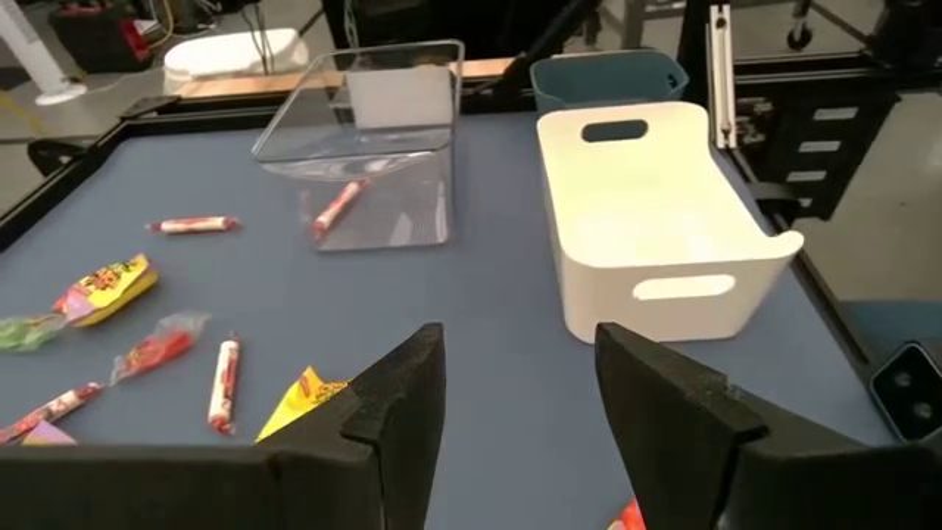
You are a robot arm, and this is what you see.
If the gripper ignored the item closer to the image's bottom edge, which of the pink-red candy roll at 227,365 or the yellow packet at 115,284 would it pick?
the yellow packet

The pink-red candy roll lands on which side, right or left, if the image is flipped side-to-side?
right

Scanning the photo bottom row first and moving up, which gets encountered earlier, the pink-red candy roll or the yellow packet at 115,284?
the pink-red candy roll

